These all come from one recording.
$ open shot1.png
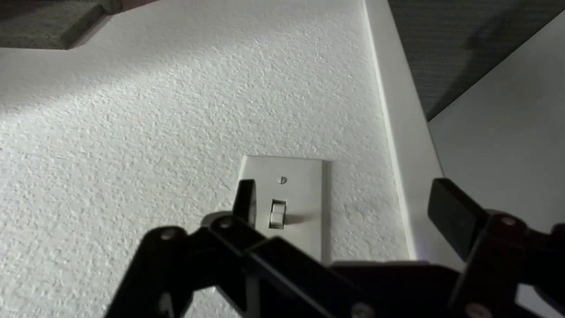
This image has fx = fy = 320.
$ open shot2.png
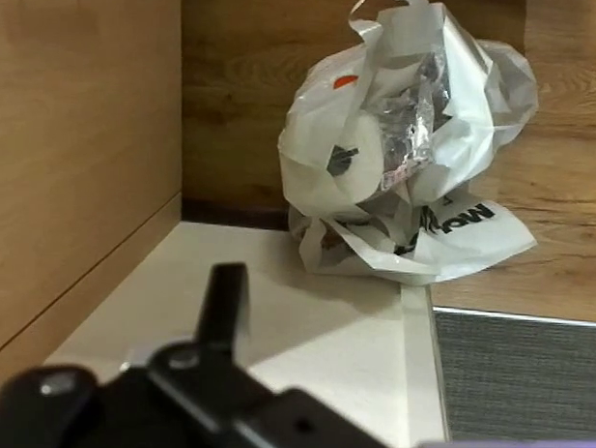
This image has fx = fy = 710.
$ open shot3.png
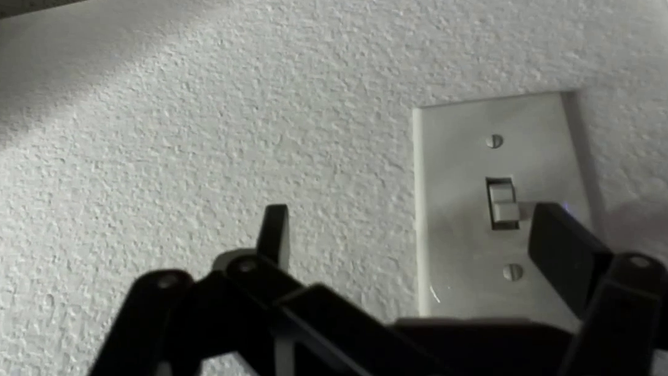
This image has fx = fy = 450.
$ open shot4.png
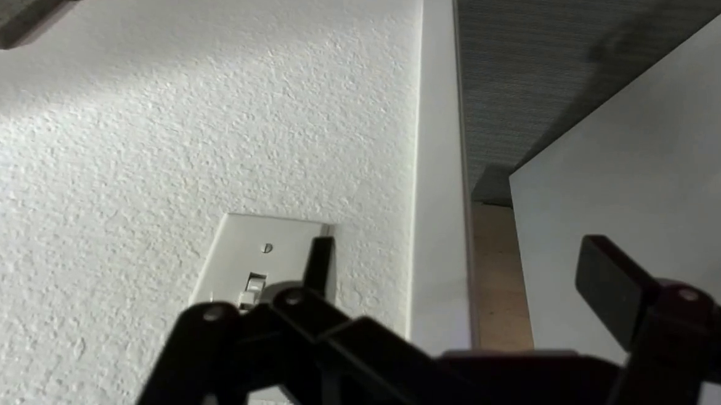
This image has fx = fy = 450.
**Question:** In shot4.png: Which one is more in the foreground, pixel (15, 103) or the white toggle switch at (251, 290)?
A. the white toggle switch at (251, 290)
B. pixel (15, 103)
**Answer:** A

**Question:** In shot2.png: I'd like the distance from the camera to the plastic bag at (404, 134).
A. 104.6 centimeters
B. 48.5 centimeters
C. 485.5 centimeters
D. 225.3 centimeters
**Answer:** A

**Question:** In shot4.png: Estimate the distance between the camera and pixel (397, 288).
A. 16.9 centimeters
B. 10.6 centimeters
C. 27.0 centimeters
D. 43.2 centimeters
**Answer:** C

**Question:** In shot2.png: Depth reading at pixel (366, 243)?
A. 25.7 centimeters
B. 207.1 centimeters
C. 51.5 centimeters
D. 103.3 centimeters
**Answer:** D

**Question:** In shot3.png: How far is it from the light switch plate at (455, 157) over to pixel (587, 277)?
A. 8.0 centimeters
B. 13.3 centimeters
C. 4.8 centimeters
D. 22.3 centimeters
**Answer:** A

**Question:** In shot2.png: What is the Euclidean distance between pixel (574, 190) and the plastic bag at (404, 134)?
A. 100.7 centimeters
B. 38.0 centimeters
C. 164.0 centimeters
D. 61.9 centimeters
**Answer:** D

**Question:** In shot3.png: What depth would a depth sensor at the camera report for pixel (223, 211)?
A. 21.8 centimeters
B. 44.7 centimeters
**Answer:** A

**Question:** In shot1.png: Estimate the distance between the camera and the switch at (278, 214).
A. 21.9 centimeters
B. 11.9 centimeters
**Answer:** A

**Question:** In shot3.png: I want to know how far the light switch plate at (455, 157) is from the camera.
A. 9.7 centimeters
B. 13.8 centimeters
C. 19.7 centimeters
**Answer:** C

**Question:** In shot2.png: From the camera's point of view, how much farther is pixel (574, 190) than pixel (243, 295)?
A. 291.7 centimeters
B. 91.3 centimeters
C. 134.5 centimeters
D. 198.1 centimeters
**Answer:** C

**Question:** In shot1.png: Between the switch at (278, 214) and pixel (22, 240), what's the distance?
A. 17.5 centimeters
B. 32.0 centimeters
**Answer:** A

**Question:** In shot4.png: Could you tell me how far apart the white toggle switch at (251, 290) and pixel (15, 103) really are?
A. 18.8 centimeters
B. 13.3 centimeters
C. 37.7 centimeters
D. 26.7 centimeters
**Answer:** D

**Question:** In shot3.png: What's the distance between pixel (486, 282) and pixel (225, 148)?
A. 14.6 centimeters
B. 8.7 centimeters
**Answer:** A

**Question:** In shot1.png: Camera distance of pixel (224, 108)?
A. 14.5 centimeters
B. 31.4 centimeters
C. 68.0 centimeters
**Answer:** B

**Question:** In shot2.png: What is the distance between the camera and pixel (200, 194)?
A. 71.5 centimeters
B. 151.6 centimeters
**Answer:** B

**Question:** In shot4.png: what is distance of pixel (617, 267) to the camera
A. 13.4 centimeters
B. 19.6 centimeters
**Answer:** A

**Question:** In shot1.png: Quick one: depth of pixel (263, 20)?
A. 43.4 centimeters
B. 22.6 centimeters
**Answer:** A

